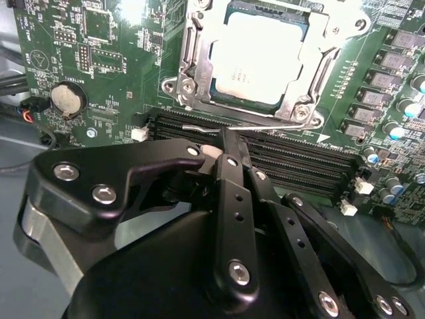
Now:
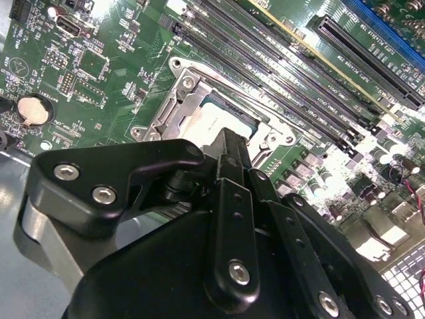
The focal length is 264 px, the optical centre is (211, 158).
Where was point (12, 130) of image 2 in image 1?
[60, 127]
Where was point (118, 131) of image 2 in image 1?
[150, 93]
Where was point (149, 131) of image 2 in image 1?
[180, 79]
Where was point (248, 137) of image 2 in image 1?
[299, 42]
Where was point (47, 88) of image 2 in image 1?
[70, 72]
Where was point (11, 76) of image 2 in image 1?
[37, 72]
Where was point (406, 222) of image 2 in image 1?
out of view
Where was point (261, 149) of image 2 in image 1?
[323, 53]
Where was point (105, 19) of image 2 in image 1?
out of view
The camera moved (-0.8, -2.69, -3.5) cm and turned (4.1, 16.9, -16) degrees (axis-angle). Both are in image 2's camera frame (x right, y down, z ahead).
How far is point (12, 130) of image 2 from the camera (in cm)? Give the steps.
In image 1: (60, 127)
Lens distortion: small
Without the rotation = (60, 127) rotated by (-4.1, -16.9, 16) degrees = (-47, 78)
Shift in x = -47 - 12 = -59 px
Pixels from centre = -47 - 211 = -258 px
Depth = (focal length * move right - pixels from centre * move ahead) / shift = (264 * (-0.8) - (-258) * (-3.5)) / (-59) = (-211.2 - 903) / (-59) = -1114.2 / (-59) = 18.9 cm
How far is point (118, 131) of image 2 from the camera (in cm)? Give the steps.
In image 1: (150, 93)
Lens distortion: small
Without the rotation = (150, 93) rotated by (-4.1, -16.9, 16) degrees = (83, 80)
Shift in y = 80 - 131 = -51 px
Pixels from centre = 80 - 158 = -78 px
Depth = (focal length * move down - pixels from centre * move ahead) / shift = (264 * (-2.69) - (-78) * (-3.5)) / (-51) = (-710.16 - 273) / (-51) = -983.16 / (-51) = 19.3 cm
